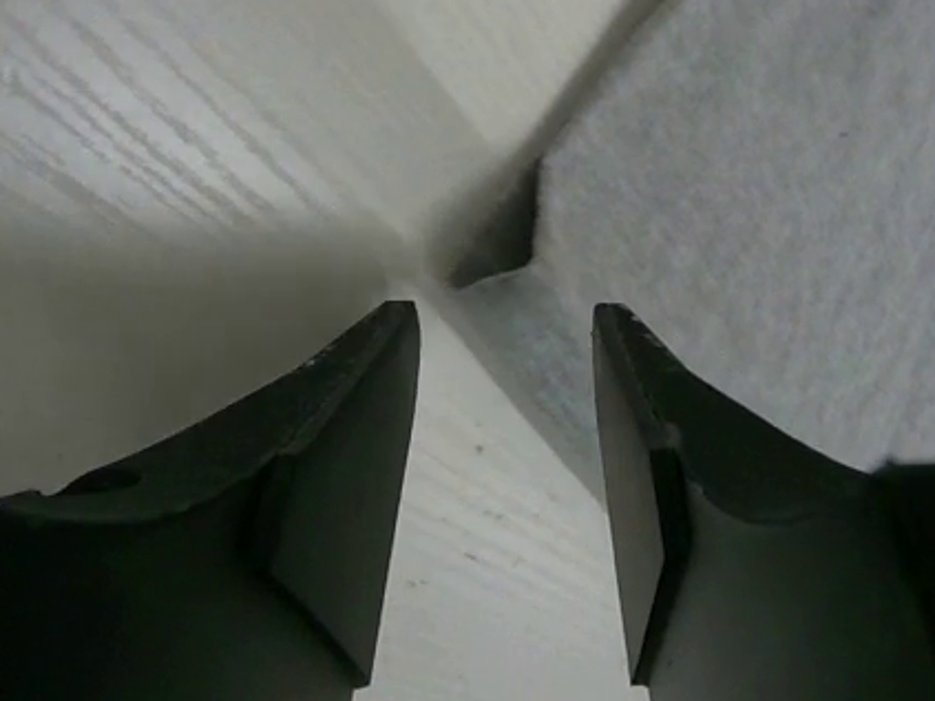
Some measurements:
### The distance from the gripper fingertips to the fabric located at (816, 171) is what?
a. 4.4 in b. 6.2 in c. 3.2 in d. 8.8 in
b. 6.2 in

